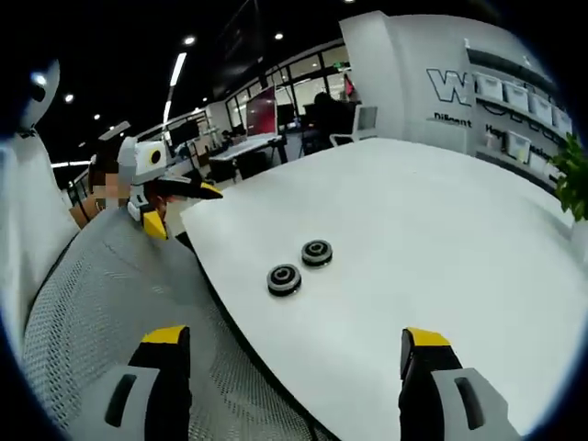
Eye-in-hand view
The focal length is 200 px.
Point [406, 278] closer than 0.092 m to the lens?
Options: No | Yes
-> No
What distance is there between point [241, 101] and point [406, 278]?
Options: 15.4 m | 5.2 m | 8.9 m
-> 5.2 m
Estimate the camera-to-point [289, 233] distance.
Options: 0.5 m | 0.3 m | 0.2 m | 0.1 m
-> 0.3 m
